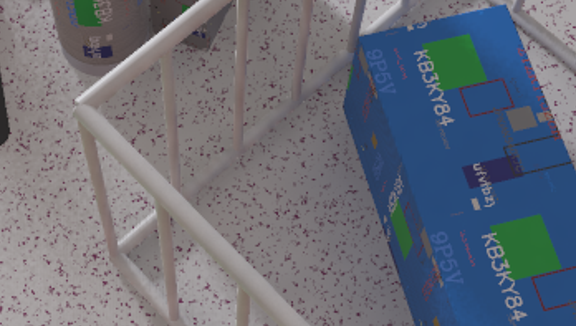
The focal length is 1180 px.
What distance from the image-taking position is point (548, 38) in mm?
741

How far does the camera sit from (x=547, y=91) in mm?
737

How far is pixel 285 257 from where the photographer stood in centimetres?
68.5

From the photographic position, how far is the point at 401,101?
62.9 centimetres

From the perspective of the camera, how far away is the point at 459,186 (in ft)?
2.01

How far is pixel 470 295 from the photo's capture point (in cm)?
58.9

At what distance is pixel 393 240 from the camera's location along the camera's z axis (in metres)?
0.68

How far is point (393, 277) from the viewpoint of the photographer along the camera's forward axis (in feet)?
2.24

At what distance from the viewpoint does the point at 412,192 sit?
0.61 meters
